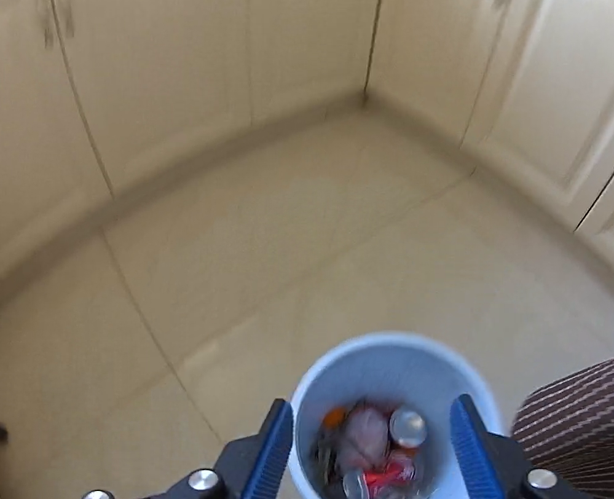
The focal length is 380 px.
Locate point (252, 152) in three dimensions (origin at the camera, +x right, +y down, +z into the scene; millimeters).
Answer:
(-162, -280, 1067)

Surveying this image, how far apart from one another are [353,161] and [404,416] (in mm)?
731

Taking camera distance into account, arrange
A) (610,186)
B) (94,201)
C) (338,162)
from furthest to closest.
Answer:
(338,162), (94,201), (610,186)

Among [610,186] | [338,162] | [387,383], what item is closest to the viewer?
[387,383]

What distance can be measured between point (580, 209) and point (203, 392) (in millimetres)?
932

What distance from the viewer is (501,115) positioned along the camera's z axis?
0.834 meters

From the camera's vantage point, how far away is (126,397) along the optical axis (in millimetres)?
627

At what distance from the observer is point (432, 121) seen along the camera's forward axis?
41.06 inches

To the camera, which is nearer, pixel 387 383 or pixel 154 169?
pixel 387 383

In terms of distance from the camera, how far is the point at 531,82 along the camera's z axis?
712 mm

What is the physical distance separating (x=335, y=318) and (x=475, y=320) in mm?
291

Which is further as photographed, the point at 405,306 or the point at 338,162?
the point at 338,162

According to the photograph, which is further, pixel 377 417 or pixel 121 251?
pixel 121 251

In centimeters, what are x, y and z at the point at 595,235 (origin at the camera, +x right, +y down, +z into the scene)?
(69.8, -6.2, 73.8)

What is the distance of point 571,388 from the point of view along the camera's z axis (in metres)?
0.265

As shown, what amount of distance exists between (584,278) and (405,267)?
492 mm

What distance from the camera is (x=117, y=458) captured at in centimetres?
55.1

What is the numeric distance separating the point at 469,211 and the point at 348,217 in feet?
1.057

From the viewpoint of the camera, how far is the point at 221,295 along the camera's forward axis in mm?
766

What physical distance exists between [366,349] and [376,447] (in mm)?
167

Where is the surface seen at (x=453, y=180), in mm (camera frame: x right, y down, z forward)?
(399, -202, 997)

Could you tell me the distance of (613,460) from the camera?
0.652 feet

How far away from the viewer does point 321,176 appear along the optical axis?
997mm
